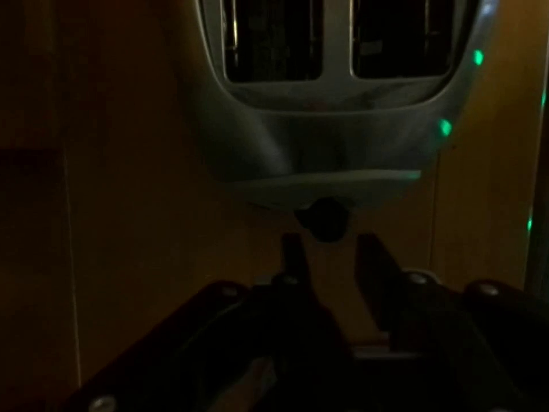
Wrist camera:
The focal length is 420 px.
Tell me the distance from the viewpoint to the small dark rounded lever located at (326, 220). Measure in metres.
around 0.196 meters
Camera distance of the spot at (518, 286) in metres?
around 0.357 meters
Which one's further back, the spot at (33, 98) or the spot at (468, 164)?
the spot at (468, 164)
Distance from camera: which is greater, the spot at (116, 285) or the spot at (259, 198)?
the spot at (116, 285)
